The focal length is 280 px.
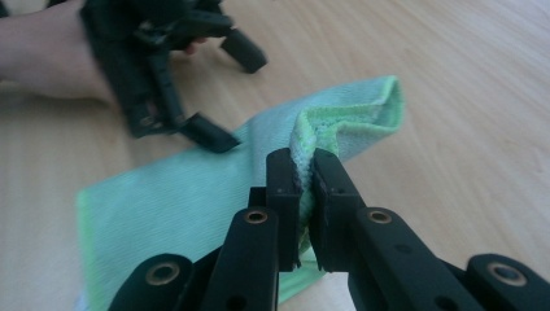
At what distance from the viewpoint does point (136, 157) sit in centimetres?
22.3

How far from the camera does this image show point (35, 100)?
10.08 inches

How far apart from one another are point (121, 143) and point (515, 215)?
300mm

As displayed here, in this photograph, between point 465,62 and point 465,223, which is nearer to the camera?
point 465,223

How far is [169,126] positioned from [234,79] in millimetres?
102

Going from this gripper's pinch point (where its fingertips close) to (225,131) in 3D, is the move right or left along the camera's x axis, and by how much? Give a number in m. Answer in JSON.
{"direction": "left", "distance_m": 0.046}

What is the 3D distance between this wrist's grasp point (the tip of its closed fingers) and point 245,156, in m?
0.111

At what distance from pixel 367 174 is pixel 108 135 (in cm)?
21.3

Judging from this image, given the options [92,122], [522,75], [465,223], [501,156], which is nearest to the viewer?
[465,223]

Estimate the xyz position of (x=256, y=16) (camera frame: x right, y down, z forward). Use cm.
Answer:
(-2.1, -15.8, 31.9)

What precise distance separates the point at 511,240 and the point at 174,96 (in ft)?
0.794

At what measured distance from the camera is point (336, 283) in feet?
0.571

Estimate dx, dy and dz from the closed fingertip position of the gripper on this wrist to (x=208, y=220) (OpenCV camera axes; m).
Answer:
(-0.055, 0.039, 0.083)

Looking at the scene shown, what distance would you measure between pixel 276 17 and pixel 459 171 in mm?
242

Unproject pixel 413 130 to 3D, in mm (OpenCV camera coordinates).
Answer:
(115, -21, 234)

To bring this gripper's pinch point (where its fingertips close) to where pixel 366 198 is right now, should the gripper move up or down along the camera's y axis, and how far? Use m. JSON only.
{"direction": "down", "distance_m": 0.025}

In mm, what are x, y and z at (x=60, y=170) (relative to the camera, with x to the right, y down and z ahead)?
(-167, 12, 218)

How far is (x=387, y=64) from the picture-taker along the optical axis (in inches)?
10.86

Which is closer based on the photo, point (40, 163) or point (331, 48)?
point (40, 163)

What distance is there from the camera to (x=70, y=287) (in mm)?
175

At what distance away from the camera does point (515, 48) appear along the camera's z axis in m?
0.286

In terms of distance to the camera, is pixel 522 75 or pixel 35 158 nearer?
pixel 35 158

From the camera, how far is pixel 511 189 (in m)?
0.205

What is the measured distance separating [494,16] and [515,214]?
0.246 metres

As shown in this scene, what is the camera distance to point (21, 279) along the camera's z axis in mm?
178

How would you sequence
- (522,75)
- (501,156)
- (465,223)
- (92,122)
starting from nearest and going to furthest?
1. (465,223)
2. (501,156)
3. (92,122)
4. (522,75)

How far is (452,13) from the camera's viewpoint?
1.046 feet
